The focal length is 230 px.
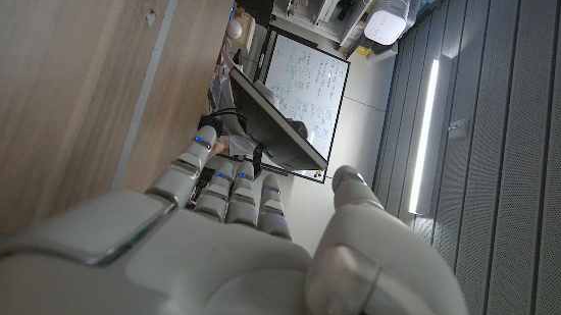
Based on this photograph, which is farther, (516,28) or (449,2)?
(449,2)

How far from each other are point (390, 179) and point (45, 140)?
2.417m

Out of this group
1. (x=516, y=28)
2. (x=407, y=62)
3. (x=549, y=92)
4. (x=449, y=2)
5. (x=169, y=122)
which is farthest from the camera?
(x=407, y=62)

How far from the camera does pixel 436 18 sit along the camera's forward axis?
86.12 inches

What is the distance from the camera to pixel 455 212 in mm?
1458

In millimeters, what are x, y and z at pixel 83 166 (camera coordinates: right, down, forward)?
(-162, 8, 193)

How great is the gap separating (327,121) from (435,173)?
3.207ft

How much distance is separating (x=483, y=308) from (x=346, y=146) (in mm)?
1618

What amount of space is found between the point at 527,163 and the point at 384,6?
140.4cm

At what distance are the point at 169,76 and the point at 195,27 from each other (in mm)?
99

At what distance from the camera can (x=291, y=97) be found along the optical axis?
213.3cm

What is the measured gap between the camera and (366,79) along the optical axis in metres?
2.566

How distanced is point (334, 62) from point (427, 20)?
105.4cm

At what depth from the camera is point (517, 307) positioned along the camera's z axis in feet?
3.320

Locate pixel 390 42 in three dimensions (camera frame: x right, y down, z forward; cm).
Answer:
(98.4, -94.6, 203.6)

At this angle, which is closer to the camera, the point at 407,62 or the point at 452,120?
the point at 452,120

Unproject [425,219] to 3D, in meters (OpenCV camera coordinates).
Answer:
(1.121, 0.445, 1.672)

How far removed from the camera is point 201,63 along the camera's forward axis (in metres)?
0.434

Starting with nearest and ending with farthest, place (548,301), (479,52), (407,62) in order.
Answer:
(548,301)
(479,52)
(407,62)

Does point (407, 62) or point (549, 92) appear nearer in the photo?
point (549, 92)

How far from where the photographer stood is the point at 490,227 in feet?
4.040

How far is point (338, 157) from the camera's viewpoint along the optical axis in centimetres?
242.7

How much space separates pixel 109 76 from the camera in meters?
0.200
